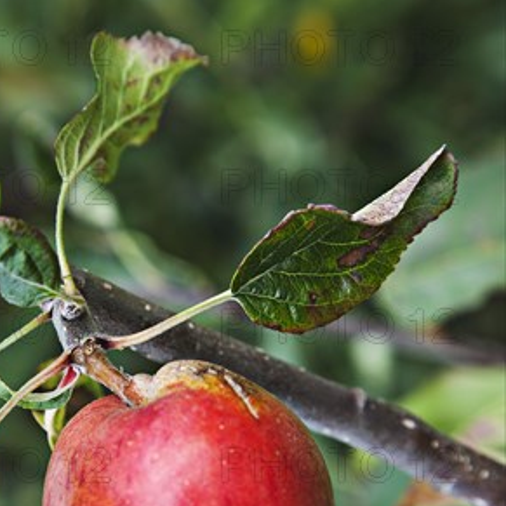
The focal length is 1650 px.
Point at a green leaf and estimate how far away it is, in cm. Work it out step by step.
Pixel: (338, 251)
Opposite edges: (246, 312), (456, 176)
Span in pixels = √((456 − 246)² + (312 − 176)²) = 250 px
True span ≈ 6.0 cm
Depth = focal length × true span / span in pixels = 1650 × 6.0 / 250 = 39.6 cm
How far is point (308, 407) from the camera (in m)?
0.45
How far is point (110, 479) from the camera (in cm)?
38.2
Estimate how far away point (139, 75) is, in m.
0.45
